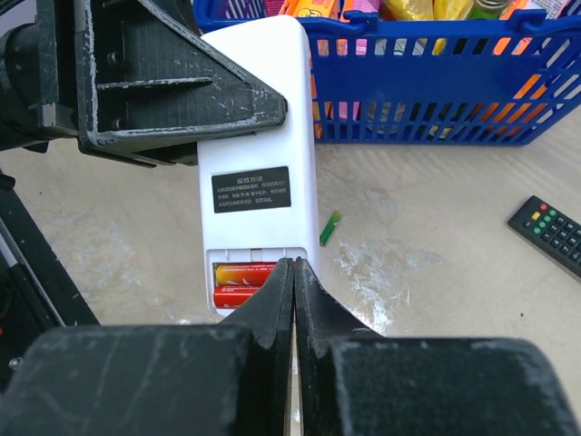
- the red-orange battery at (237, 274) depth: 15.7 cm
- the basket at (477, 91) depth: 34.2 cm
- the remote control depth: 38.8 cm
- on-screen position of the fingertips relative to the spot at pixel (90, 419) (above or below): Above
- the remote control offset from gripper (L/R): Right: 27.6 cm
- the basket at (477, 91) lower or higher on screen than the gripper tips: Higher
